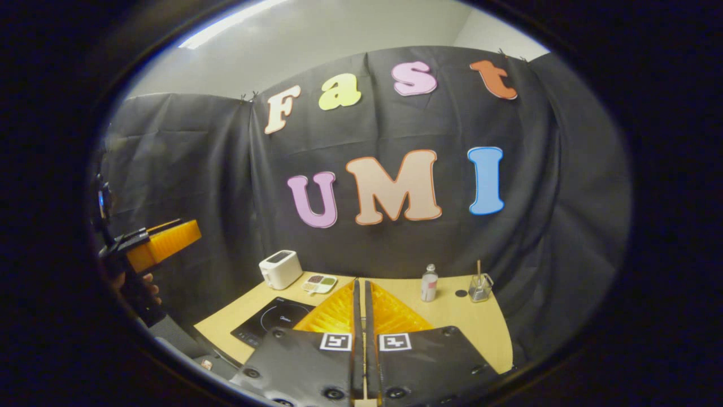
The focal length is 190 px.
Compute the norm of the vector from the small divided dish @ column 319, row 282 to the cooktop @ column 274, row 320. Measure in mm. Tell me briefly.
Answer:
They're about 374 mm apart.
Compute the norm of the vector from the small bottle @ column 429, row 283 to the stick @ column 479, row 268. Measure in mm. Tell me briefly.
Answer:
They're about 227 mm apart.
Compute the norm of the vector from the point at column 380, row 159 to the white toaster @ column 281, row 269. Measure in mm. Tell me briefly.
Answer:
They're about 739 mm apart.
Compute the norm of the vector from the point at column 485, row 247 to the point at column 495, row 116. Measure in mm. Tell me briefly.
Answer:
They're about 673 mm apart.
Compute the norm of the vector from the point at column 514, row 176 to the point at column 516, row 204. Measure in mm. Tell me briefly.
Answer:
They're about 144 mm apart.
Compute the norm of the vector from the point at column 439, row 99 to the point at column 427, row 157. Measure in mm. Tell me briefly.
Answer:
They're about 328 mm apart.
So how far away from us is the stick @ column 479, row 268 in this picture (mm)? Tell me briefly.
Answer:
About 591 mm.
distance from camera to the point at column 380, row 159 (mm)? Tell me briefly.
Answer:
I'd estimate 740 mm.
